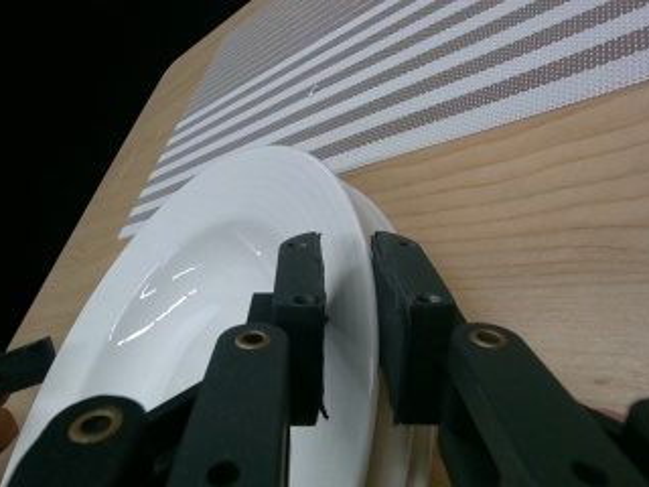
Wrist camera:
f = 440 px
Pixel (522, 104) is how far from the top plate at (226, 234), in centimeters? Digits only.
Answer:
13
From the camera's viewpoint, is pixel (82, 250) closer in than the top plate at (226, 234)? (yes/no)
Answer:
no
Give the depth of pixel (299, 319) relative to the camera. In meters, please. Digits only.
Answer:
0.07
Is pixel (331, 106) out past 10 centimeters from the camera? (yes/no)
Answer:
yes
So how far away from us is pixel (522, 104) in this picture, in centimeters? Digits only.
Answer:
18
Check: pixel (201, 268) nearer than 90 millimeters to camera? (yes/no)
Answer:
no
